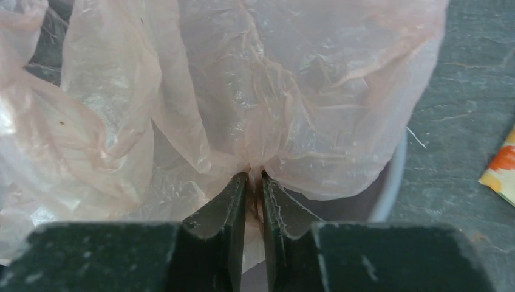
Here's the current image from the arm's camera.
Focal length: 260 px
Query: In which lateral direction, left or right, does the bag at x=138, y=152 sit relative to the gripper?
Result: Left
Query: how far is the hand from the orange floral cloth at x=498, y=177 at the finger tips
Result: 0.374 m
